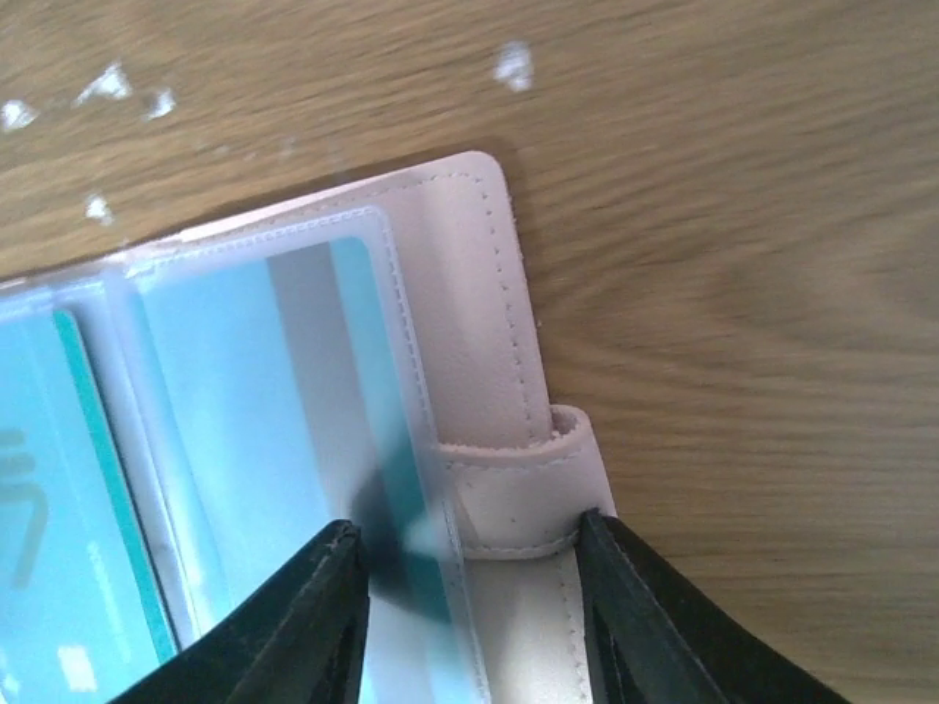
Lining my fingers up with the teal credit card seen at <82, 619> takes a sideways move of 9 centimetres to the left.
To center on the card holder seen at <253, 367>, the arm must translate left.
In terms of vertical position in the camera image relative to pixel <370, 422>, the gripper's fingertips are further down.
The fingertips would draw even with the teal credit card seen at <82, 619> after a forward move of 2 centimetres.
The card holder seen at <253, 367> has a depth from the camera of 10 centimetres.
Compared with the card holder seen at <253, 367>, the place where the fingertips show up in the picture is lower.
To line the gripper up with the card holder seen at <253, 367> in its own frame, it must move 2 centimetres up.
